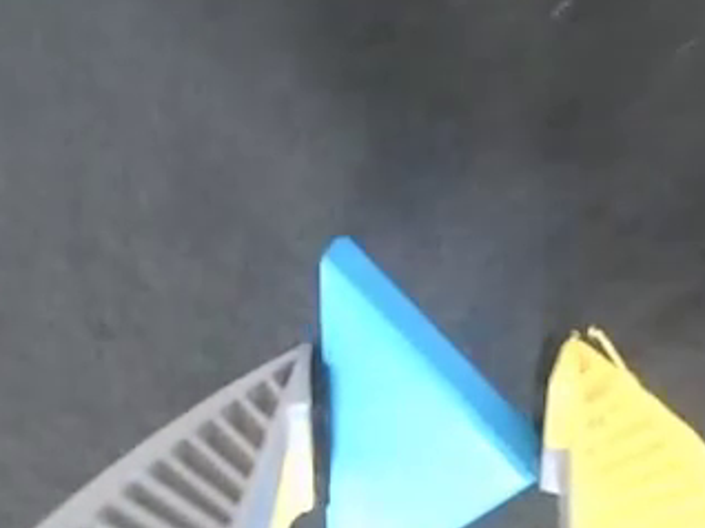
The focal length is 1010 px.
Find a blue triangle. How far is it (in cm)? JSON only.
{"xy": [433, 451], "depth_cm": 15.4}
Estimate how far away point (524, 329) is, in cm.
15.8
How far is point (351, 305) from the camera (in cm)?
15.0
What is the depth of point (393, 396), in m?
0.153
